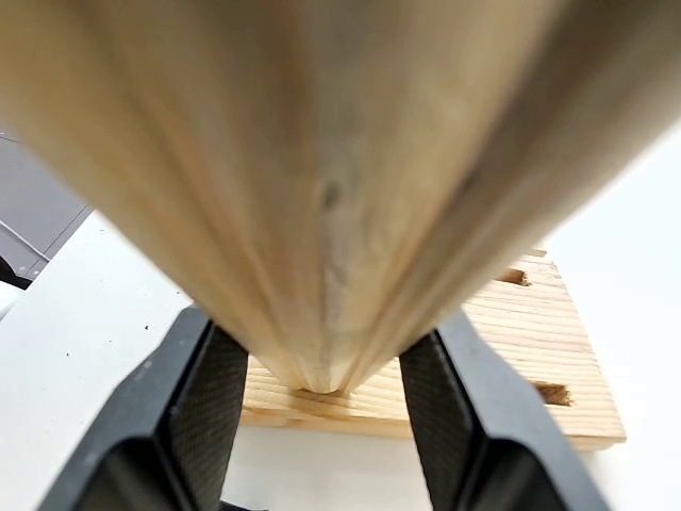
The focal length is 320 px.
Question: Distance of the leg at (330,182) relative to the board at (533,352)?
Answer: 14.5 cm

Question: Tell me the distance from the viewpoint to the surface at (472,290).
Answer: 6.3 cm

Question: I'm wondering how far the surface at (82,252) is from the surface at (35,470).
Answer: 12.1 cm

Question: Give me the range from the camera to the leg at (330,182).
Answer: 4.3 cm

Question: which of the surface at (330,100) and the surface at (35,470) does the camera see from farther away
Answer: the surface at (35,470)

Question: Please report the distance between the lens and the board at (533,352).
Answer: 14.6 cm

